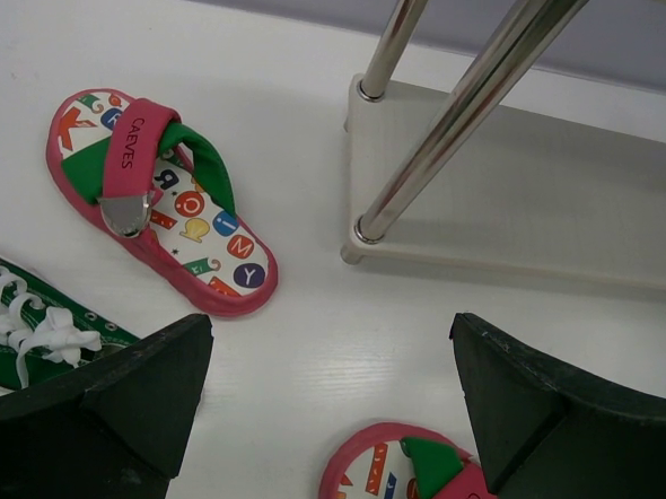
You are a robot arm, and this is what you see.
Were the flip-flop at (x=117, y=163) dragged directly toward the gripper, would it drift left or right in this view? right
When adding a border on one side to centre the green sneaker, which side gets the border, right or left? left
Compared with the flip-flop, does the green sneaker have more room between it and the photo's bottom edge? no
Compared with the left side of the image, does the right side show more or less of the green sneaker? less
